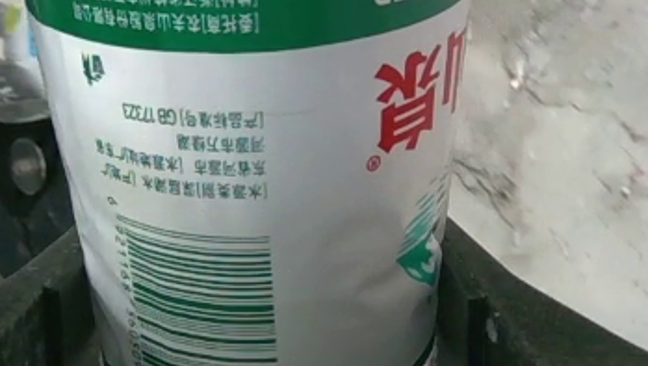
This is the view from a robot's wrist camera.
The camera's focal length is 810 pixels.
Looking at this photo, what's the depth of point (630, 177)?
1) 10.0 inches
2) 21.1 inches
1)
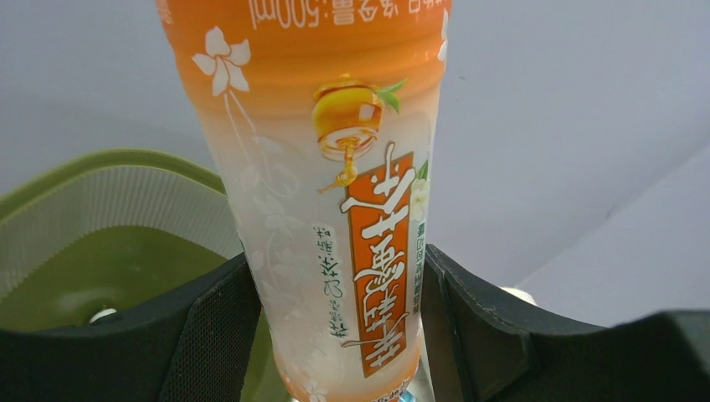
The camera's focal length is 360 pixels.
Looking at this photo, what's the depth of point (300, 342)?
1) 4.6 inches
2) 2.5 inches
1)
